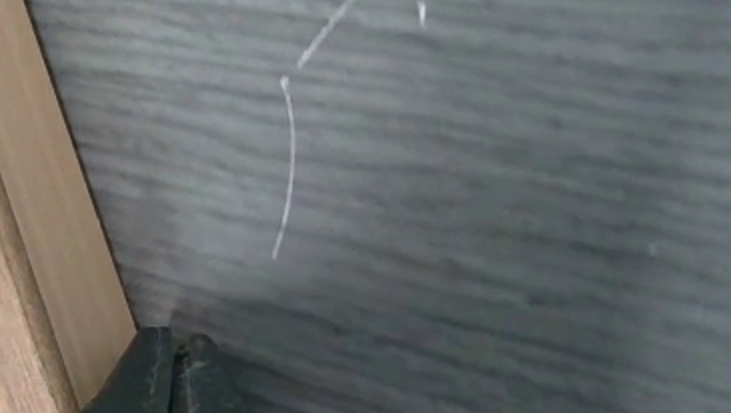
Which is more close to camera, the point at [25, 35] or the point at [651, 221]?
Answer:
the point at [651, 221]
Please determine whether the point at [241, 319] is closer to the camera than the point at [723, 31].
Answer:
no
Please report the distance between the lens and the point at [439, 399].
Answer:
about 13.3 cm
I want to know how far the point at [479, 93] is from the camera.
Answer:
about 12.9 cm
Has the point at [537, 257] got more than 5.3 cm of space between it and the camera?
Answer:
yes
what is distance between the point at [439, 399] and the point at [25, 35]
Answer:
about 9.2 cm
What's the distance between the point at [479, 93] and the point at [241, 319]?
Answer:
about 5.2 cm
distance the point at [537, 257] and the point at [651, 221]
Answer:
about 1.5 cm
